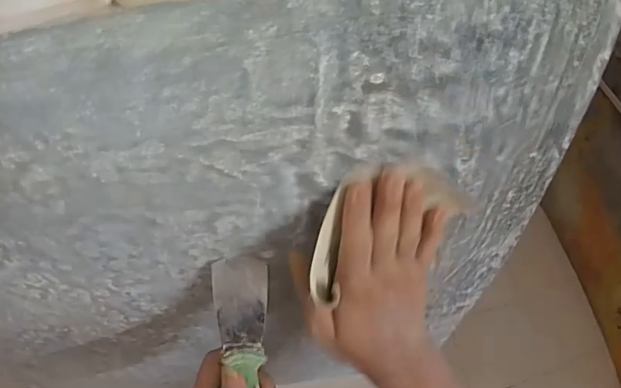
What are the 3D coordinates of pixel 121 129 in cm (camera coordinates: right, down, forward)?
(-9.5, -3.1, 21.9)

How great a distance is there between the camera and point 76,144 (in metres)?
0.220

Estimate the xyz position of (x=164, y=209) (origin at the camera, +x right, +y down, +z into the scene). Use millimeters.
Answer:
(-89, 11, 277)

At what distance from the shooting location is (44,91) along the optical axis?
189 millimetres

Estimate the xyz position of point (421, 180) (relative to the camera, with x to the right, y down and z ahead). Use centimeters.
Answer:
(7.0, -0.7, 28.8)

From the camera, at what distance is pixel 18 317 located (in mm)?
381

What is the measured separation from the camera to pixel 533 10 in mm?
201

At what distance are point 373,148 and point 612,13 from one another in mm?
164

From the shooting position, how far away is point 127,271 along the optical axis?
330mm

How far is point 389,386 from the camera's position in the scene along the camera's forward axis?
1.115 feet

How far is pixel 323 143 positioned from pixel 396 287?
0.136m

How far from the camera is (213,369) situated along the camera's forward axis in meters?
0.355

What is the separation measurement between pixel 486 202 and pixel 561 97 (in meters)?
0.102

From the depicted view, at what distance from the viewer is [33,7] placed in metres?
0.145

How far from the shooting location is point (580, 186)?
1630mm
